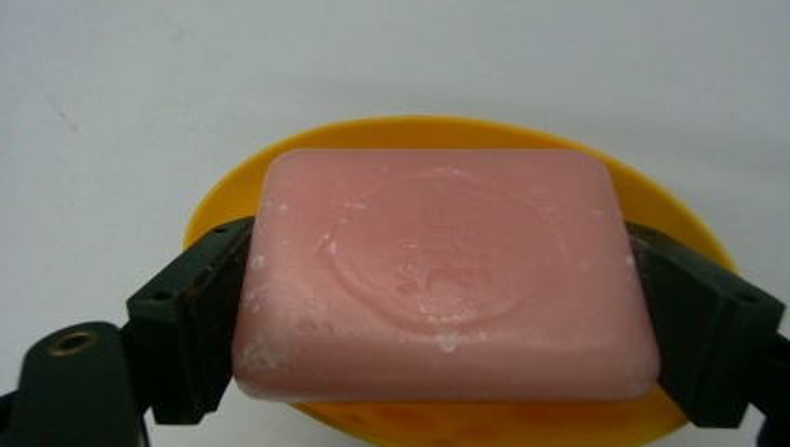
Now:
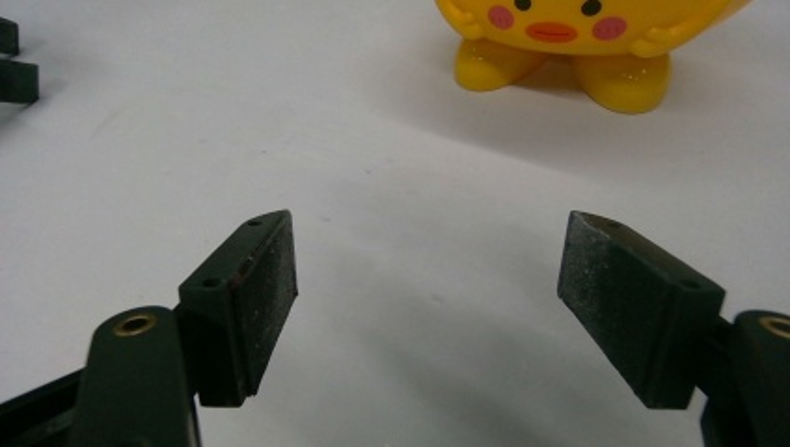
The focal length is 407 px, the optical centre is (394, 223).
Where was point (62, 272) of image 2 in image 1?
out of view
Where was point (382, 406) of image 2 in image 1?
out of view
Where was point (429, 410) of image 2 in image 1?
out of view
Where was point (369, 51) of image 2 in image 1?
hidden
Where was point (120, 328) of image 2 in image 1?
on the gripper
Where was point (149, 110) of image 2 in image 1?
out of view
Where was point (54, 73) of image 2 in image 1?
out of view
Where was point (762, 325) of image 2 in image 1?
on the gripper
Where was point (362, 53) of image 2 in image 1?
hidden
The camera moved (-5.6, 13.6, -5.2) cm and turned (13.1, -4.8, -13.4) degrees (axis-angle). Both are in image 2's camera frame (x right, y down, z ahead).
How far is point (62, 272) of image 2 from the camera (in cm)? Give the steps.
Same point in image 1: out of view, so can't triangulate
Depth by eye ≈ 16.7 cm
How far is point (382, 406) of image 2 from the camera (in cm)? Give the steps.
Same point in image 1: out of view, so can't triangulate
Depth by eye ≈ 11.7 cm
